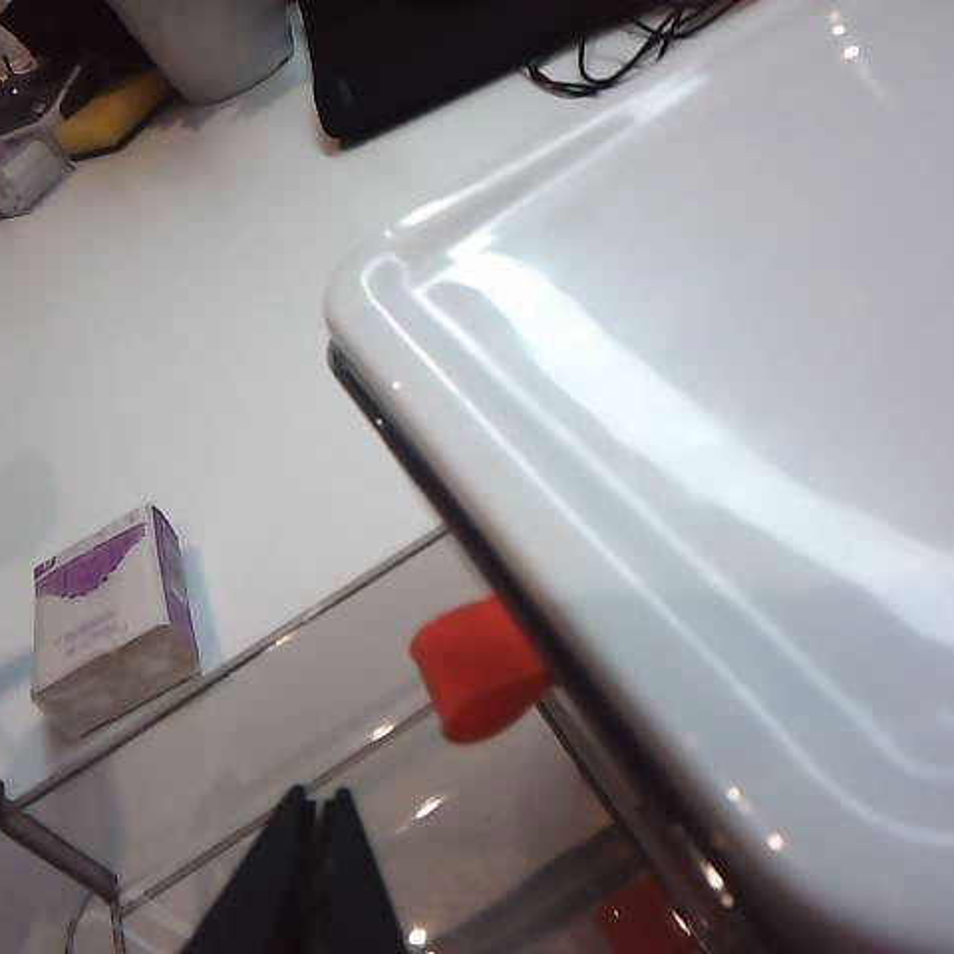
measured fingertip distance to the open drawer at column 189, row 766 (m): 0.219
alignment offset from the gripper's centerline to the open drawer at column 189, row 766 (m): 0.065 left; 0.155 down
